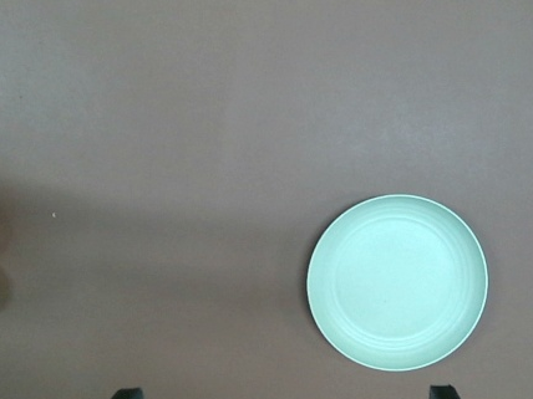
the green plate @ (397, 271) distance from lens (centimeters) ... 61
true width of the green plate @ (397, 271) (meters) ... 0.22
